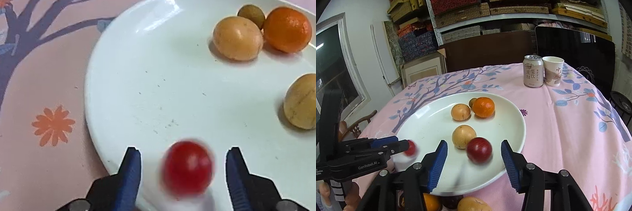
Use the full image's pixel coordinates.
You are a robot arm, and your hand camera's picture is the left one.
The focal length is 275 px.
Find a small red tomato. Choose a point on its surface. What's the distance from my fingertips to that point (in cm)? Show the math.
Where the fingertips would meet: at (181, 159), depth ≈ 13.1 cm
Small red tomato: at (187, 168), depth ≈ 13.2 cm
Forward = object depth - fingertip depth = 13.2 - 13.1 = 0.1 cm
Right of the fingertips ≈ 0.3 cm
Down from the fingertips ≈ 0.5 cm
Distance = √(forward² + right² + down²) = √(0.1² + 0.3² + 0.5²) = 0.6 cm
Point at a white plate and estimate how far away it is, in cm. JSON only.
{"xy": [142, 80], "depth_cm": 20.5}
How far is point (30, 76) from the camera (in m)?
0.21
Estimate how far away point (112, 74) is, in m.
0.18
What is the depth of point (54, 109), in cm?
19.1
